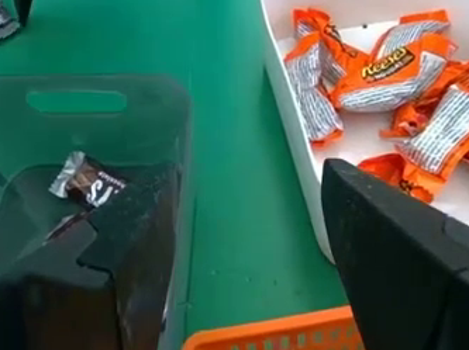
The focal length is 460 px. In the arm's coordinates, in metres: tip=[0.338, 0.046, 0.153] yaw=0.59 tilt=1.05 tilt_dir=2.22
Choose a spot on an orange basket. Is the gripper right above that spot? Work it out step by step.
Orange basket: pixel (313, 338)
Going straight down, the gripper lands at: (257, 341)
Gap right in the image: about 0.023 m
Gap up in the image: about -0.008 m
Image right, in the arm's axes = (cos(yaw), sin(yaw)) = (cos(0.59), sin(0.59)) = (0.831, 0.556)
Image up, in the arm's axes = (-sin(yaw), cos(yaw)) = (-0.556, 0.831)
Move = gap right * image right + gap up * image up = 0.023 * (0.831, 0.556) + (-0.008) * (-0.556, 0.831) = (0.024, 0.006) m
New position = tip + move = (0.338, 0.046) + (0.024, 0.006) = (0.362, 0.052) m
Distance to move = sqrt(0.024^2 + 0.006^2) = 0.025 m
Lined up (within 0.02 m)? 0.025 >= 0.02, so no
